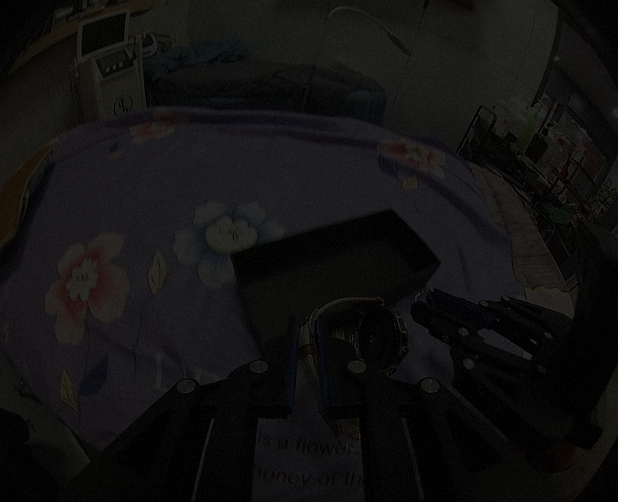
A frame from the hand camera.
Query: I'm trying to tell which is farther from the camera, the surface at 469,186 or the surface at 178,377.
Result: surface at 469,186
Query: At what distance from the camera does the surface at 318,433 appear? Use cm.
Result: 15.8
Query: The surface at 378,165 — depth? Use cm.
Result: 40.3
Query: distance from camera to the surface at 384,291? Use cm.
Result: 19.9
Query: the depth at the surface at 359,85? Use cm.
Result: 79.4
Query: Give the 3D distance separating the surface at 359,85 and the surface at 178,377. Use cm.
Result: 111.4
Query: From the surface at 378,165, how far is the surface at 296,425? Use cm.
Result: 42.1
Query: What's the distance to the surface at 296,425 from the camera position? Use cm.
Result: 16.1
